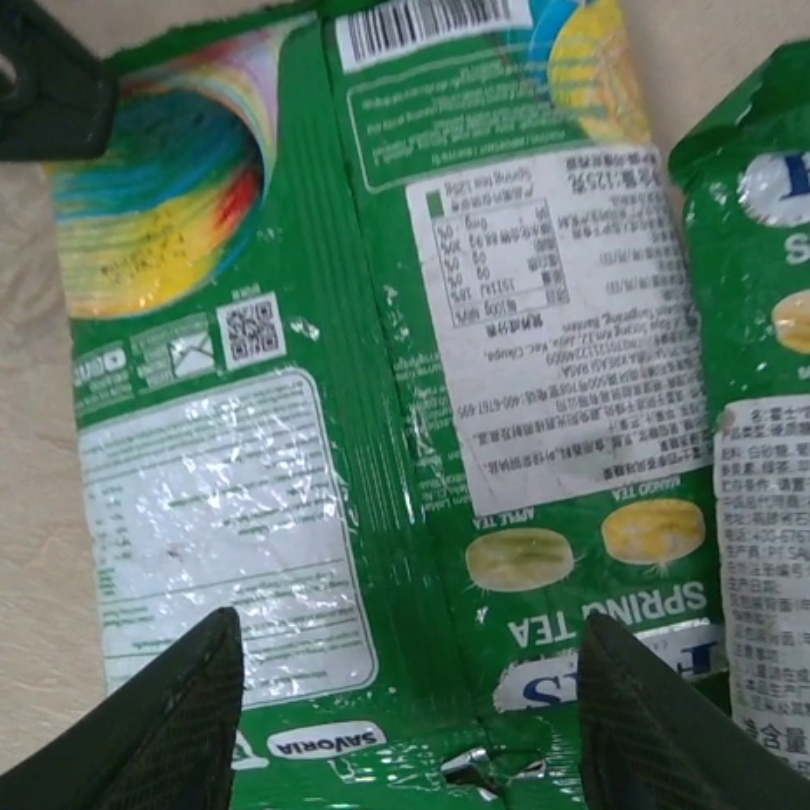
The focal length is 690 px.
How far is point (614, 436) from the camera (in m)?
0.116
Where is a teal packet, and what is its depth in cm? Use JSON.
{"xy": [245, 462], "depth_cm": 12.5}
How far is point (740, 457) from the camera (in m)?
0.109
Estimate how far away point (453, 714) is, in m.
0.122
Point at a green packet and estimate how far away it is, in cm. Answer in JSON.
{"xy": [518, 226], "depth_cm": 11.9}
